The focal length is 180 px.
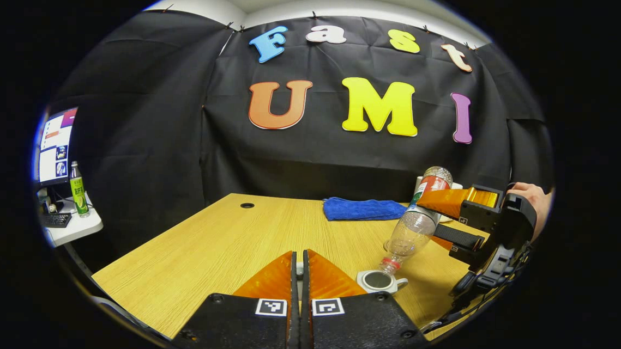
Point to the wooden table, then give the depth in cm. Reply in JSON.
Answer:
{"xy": [216, 243], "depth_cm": 32.0}

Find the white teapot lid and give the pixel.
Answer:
(298, 265)

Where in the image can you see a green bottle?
(77, 191)

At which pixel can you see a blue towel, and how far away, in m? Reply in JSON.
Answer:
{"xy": [363, 208], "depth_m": 0.581}

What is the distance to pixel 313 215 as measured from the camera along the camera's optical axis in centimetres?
56.0

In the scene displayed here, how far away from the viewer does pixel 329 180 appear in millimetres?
712

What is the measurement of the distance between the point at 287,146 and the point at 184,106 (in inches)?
21.36

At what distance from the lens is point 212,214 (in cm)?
47.6

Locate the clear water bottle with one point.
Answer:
(415, 226)

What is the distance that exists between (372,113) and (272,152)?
467 mm

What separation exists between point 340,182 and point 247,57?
0.91 m

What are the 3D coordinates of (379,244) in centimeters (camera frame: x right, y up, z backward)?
(17.5, -19.5, -37.6)

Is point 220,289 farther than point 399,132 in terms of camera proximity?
No

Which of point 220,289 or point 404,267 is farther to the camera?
point 404,267

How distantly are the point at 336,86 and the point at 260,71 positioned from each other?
40.5 cm

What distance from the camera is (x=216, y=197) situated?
0.79 m

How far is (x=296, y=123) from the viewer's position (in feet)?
2.36

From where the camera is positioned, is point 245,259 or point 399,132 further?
point 399,132

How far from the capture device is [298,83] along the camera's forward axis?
0.72 m

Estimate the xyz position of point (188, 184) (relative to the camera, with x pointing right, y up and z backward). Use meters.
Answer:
(-0.563, -0.046, -0.667)

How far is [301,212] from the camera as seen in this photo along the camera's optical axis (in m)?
0.57

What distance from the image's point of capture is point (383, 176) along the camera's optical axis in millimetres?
683
